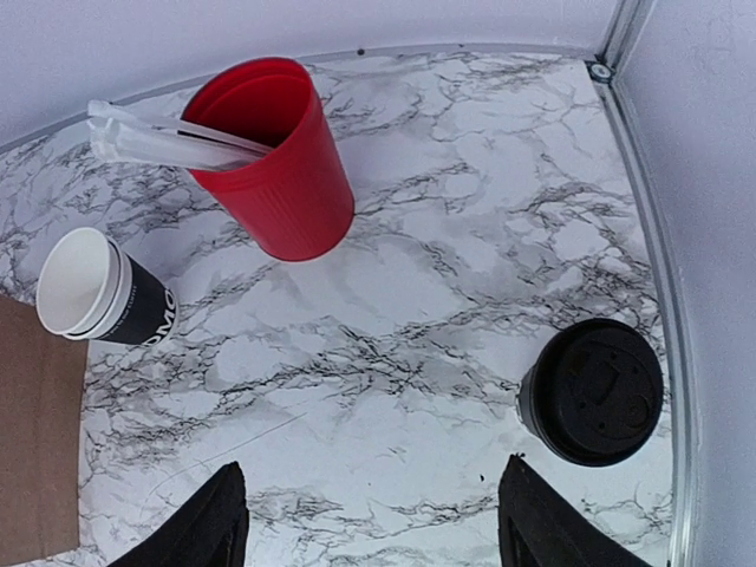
For an arm entering from the left edge of the camera's view, which of the red cup at (292, 200) or the lid at (597, 378) is first in line?
the red cup
If the lid at (597, 378) were slid straight toward the red cup at (292, 200), would it move right or left across the image?
left
